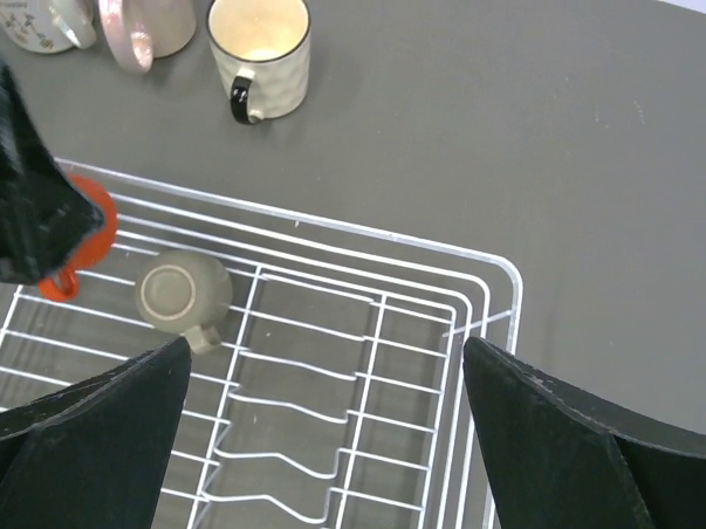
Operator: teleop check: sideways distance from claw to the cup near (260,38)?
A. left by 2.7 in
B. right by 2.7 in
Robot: A.
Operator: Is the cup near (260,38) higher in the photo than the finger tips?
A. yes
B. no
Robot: A.
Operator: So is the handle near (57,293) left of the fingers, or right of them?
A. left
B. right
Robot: A.
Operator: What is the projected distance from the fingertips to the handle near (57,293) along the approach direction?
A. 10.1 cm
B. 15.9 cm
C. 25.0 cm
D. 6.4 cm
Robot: A.
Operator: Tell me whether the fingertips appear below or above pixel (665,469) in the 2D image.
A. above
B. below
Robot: A.
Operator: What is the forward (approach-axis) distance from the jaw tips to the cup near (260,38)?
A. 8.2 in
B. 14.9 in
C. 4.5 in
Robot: B.
